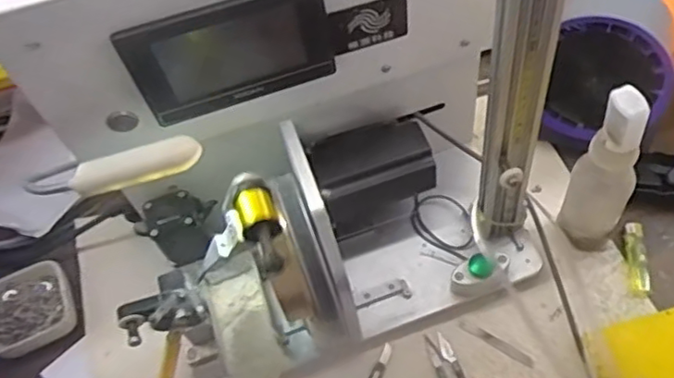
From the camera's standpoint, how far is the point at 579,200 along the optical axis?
583 millimetres

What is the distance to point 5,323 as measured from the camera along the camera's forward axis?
624mm

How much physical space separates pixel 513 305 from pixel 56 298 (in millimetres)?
445

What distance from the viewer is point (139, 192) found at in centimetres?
56.6

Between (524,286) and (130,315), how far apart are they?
0.358 metres

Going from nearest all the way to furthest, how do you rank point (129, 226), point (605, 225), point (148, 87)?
point (148, 87) < point (605, 225) < point (129, 226)

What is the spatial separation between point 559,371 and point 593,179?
180 millimetres

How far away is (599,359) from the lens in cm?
53.8

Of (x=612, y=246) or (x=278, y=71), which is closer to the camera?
(x=278, y=71)

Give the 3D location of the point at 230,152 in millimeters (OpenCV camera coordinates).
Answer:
(-90, -30, 553)

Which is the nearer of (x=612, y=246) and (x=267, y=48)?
(x=267, y=48)

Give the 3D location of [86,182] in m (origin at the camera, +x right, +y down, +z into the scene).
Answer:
(-0.157, -0.003, 0.414)

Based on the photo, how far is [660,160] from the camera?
25.13 inches

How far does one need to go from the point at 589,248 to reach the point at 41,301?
1.773ft

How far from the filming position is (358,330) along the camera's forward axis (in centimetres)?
57.0

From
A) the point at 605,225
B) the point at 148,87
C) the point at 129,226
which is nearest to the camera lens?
the point at 148,87

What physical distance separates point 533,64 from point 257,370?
36.2cm

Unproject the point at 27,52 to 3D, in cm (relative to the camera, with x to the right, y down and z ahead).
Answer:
(-18.6, -8.2, 40.6)

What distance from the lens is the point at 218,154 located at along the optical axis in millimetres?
548

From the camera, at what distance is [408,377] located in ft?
1.859

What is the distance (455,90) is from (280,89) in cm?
20.5

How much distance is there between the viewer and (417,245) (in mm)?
622

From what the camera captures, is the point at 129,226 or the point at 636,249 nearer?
the point at 636,249
